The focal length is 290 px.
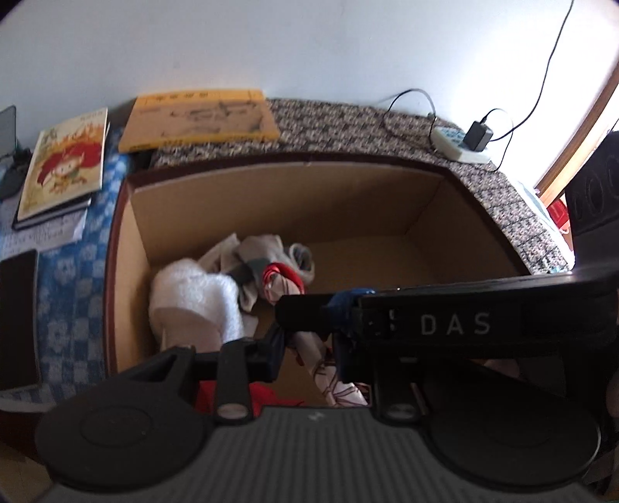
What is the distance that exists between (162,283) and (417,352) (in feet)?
0.555

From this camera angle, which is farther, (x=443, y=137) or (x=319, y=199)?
(x=443, y=137)

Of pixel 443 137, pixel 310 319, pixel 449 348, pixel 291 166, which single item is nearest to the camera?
pixel 449 348

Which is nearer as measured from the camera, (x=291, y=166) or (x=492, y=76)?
(x=291, y=166)

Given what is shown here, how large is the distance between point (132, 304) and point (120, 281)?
0.081 ft

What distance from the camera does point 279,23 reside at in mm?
400

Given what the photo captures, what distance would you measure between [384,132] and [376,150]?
0.090 metres

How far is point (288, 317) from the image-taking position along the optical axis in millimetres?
127

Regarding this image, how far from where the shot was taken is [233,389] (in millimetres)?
68

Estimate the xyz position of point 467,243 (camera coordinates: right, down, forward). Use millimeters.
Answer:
(161, -14, 285)

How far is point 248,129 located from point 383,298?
0.414 meters

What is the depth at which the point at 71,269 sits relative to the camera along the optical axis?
22.8 cm

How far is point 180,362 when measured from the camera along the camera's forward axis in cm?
8.1

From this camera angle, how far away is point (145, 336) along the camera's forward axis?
176 mm

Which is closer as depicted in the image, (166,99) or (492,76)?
(166,99)

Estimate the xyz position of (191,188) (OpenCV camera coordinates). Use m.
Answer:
(-0.097, -0.052, 0.200)

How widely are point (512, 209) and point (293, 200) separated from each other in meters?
0.512

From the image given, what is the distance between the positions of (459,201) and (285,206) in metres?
0.186

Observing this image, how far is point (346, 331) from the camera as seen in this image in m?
0.108

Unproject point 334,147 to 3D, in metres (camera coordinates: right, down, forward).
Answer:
(0.026, -0.181, 0.457)

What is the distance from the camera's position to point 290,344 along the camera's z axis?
138mm

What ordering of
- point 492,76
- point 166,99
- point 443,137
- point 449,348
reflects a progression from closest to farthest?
point 449,348, point 166,99, point 443,137, point 492,76

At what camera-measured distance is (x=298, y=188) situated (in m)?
0.253
